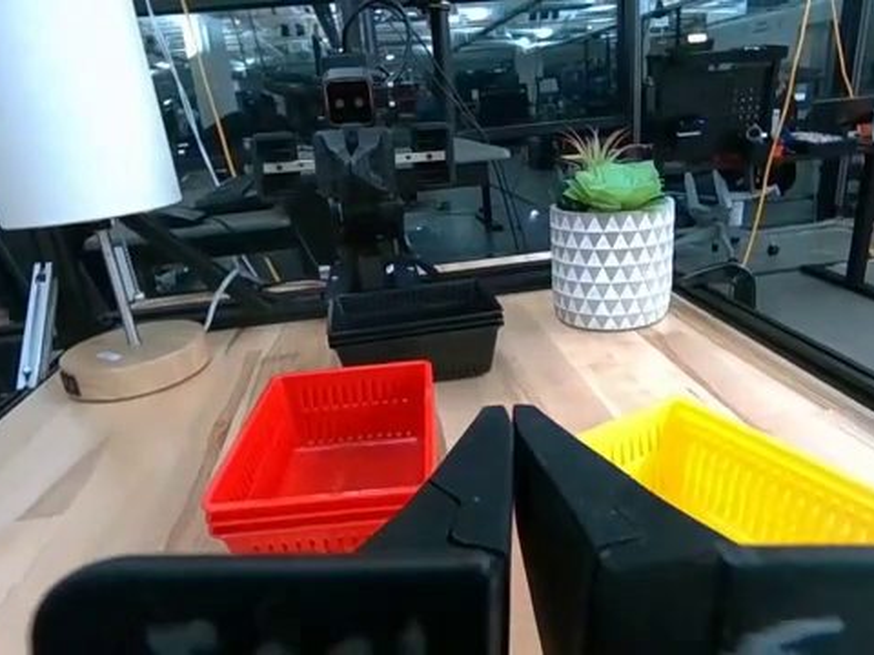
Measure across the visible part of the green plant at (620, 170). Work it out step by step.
True span ≈ 8.7 cm
Opposite edges: (569, 170), (654, 170)
Span in the image = 654 - 569 = 85 px
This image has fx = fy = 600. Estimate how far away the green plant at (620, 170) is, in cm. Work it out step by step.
Distance = focal length × true span / span in the image = 600 × 8.7 / 85 = 61.4 cm
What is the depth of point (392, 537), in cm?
6.1
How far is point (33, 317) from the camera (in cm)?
65.1
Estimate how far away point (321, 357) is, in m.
0.627
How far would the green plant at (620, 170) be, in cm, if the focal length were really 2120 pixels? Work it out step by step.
Distance = focal length × true span / span in the image = 2120 × 8.7 / 85 = 217.0 cm
